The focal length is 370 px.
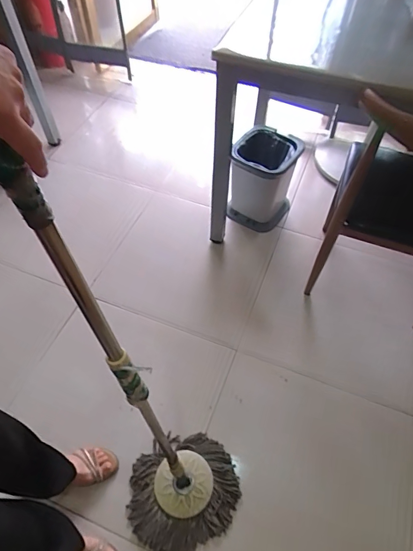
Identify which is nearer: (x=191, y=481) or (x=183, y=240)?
(x=191, y=481)

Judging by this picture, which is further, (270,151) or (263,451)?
(270,151)

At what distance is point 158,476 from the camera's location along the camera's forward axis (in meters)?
1.002

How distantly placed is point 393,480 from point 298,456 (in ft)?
0.989

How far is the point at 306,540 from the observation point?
0.988 metres

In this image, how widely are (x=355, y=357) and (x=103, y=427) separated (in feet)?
2.726

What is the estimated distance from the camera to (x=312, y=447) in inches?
43.16

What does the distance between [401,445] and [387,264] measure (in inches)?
24.42

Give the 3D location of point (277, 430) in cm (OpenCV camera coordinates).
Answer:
(21.2, 46.4, 110.5)

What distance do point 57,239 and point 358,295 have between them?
3.869 ft

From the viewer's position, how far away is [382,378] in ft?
3.879

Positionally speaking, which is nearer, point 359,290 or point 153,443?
point 153,443

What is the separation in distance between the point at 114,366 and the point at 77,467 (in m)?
0.603

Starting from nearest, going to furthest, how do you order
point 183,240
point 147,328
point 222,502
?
point 222,502 < point 147,328 < point 183,240

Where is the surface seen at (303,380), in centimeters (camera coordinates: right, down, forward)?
(30.9, 33.6, 117.9)

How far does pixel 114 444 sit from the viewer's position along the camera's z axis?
108.0cm

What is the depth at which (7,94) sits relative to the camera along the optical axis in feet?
0.953

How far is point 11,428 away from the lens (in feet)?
2.575

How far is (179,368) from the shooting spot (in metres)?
1.188

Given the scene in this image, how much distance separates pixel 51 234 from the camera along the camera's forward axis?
1.356 feet

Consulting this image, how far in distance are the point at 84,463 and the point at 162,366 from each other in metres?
0.340

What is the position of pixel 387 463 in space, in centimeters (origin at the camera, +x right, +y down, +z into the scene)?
(54.7, 56.9, 111.7)

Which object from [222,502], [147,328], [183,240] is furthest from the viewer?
[183,240]
